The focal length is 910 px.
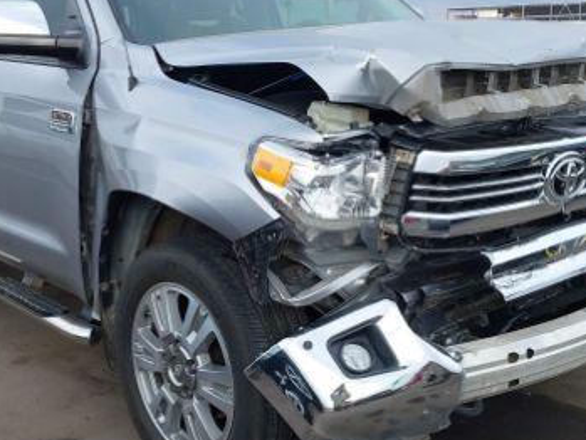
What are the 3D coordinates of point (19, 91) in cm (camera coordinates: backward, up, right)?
(-360, 52, -110)

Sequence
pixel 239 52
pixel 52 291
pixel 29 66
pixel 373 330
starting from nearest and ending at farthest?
pixel 373 330 → pixel 239 52 → pixel 29 66 → pixel 52 291

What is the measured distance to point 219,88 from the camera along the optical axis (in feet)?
9.54

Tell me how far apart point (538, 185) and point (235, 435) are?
118 cm

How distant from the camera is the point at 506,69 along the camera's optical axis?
8.71 ft

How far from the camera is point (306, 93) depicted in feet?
9.42

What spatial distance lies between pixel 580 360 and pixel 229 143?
49.7 inches

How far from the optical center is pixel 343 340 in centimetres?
245

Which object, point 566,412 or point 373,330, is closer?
point 373,330

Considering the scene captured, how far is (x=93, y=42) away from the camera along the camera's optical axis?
330cm

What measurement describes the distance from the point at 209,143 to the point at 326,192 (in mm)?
453

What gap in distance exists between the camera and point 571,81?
9.57ft

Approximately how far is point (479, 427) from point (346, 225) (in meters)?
1.41

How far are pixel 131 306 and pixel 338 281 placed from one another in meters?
0.88

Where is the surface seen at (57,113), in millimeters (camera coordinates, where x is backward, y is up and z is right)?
(-3358, 399, -879)

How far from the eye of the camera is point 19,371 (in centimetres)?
413

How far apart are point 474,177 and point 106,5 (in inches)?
62.6

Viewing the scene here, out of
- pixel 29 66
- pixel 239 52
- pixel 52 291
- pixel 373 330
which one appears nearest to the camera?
pixel 373 330

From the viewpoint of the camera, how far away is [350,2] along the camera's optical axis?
4169mm

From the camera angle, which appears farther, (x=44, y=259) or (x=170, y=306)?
(x=44, y=259)

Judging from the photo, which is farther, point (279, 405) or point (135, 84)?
point (135, 84)

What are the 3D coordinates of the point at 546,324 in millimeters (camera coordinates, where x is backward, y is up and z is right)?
(-2760, -315, 762)

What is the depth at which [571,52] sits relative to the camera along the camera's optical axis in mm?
2846
